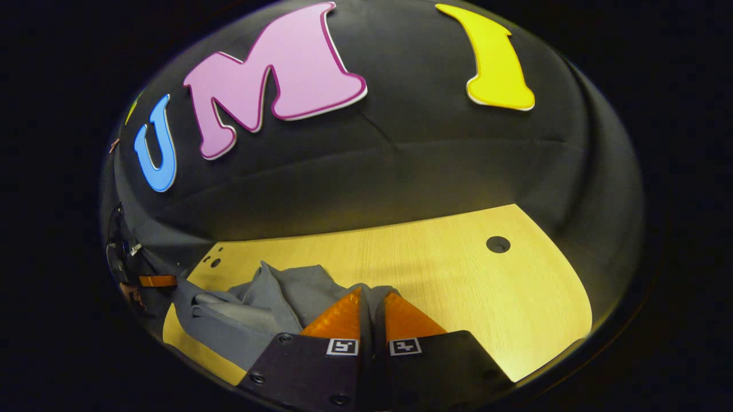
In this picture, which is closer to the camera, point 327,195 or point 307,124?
point 307,124

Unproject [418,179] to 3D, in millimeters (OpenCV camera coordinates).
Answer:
(98, -68, 340)

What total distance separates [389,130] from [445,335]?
0.957 ft

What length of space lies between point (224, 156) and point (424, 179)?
1.343ft

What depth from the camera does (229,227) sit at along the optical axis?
1.525 feet

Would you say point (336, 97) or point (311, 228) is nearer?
point (336, 97)

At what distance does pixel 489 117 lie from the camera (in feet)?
0.746

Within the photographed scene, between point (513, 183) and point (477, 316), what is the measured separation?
34.5 cm

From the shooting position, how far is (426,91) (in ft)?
0.689

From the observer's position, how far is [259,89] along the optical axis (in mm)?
192

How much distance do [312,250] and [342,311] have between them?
37.7 centimetres

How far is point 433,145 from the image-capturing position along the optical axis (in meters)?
0.281

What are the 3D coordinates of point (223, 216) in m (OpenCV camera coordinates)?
(-0.420, 0.018, 0.419)

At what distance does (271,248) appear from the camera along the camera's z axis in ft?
1.643

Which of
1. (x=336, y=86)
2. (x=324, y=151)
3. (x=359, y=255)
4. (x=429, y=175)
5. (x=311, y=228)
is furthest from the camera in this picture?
(x=311, y=228)

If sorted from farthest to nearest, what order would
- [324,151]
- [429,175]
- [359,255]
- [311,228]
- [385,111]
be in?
1. [311,228]
2. [359,255]
3. [429,175]
4. [324,151]
5. [385,111]

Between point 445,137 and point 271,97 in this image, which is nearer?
point 271,97

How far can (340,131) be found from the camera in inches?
10.40

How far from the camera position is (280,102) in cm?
21.4

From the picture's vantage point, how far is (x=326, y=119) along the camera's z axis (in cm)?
24.7

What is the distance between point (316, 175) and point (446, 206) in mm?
295

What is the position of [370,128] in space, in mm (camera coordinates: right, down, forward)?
(5, -146, 261)

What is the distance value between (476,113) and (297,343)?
373 mm
